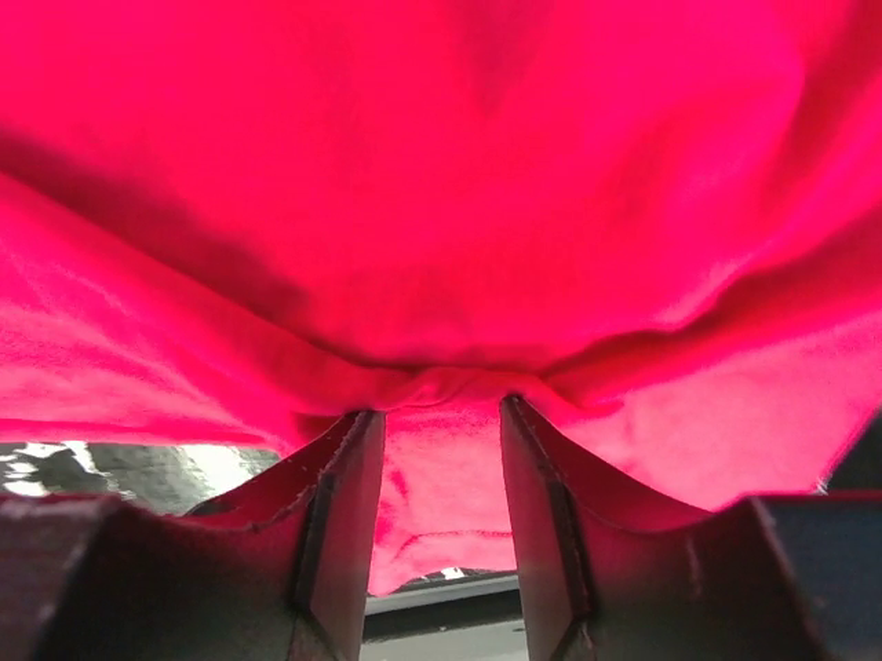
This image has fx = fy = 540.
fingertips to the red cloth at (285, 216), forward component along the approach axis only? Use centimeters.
Estimated 1.3 centimeters.
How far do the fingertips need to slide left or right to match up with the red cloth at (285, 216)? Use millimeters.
Looks like 33 millimeters to the left.
